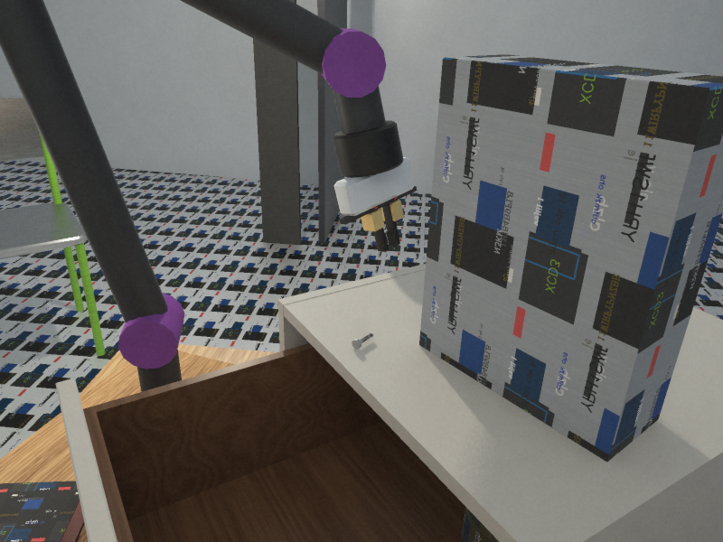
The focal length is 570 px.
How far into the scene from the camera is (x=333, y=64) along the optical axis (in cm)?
57.1

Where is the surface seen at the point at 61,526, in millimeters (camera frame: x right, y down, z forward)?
(-314, 267, 596)

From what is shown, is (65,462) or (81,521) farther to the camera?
(65,462)

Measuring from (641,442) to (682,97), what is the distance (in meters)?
0.197

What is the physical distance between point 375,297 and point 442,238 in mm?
128

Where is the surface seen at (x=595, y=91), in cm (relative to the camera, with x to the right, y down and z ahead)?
(10.9, -8.4, 26.7)

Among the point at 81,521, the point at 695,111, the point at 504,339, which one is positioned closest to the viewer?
the point at 695,111

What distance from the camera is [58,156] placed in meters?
0.556

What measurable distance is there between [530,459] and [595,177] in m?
0.155

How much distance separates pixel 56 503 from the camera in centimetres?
62.2

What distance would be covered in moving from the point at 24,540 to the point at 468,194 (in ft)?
1.864

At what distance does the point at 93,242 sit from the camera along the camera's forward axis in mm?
600

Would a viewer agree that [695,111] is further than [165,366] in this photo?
No

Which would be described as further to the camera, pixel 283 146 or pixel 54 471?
pixel 283 146

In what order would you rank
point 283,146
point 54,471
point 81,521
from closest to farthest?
point 81,521 < point 54,471 < point 283,146

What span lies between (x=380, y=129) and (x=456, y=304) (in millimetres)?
287

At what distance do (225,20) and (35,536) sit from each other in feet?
1.815

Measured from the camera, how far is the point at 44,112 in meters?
0.536

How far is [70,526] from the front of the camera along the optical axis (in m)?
0.609

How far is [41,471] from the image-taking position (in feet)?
2.325

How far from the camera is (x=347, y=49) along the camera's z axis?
0.567 m

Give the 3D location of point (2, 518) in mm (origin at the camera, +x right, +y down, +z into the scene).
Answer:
(-379, 262, 602)

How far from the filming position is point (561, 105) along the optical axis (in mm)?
282
